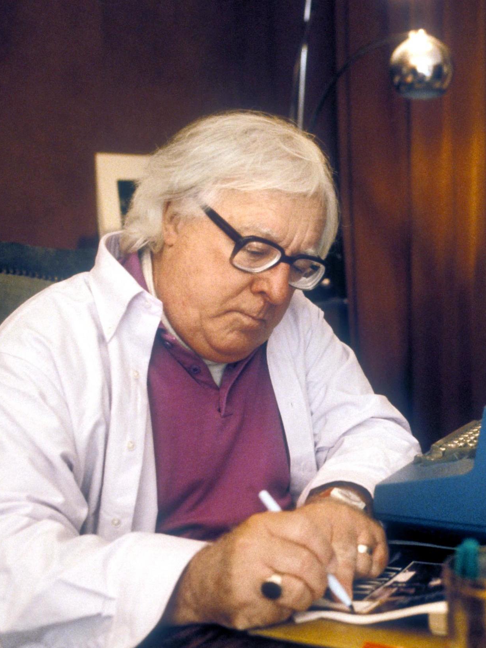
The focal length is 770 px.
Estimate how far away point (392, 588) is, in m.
0.781
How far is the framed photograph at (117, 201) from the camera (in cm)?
243.8
